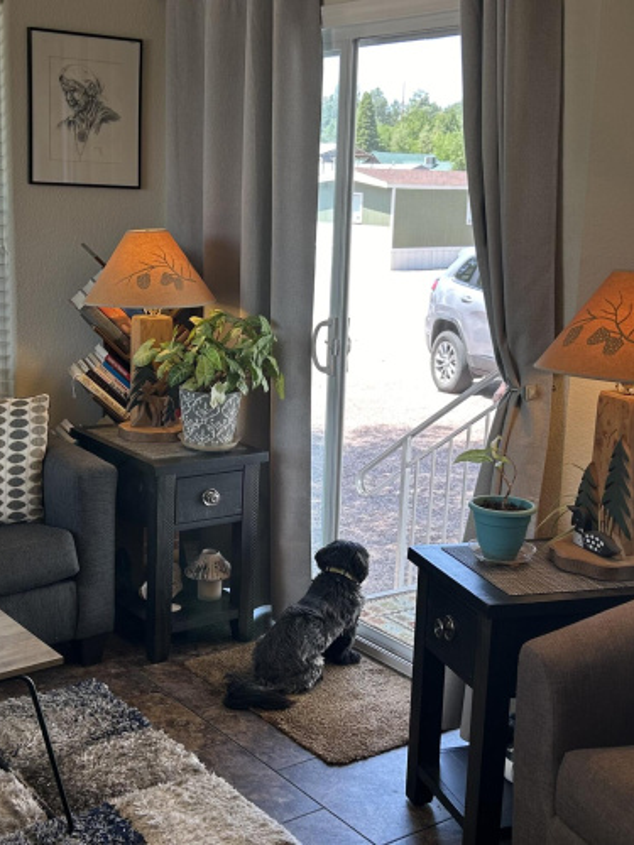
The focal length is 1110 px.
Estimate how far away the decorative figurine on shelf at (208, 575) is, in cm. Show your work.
Endpoints: (208, 548), (208, 602)
Real size ~ 18.1 cm
Apparent size = 602 - 548 = 54 px
Depth = focal length * real size / apparent size = 1110 * 18.1 / 54 = 372.1 cm
